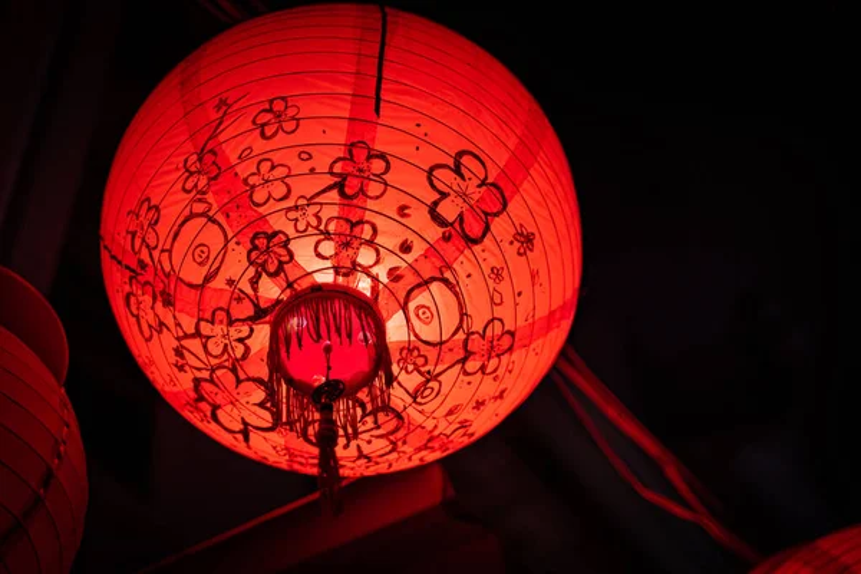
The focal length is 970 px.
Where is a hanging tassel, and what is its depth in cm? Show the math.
Pixel: (327, 461)
Opposite edges: (325, 402), (332, 515)
Size in pixels = √((332 − 325)² + (515 − 402)²) = 113 px
True size ≈ 8.0 cm
Distance from the camera = focal length × true size / size in pixels = 970 × 8.0 / 113 = 68.7 cm
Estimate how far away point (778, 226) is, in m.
1.008
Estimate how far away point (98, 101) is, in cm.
97.8
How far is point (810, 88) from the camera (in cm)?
95.5
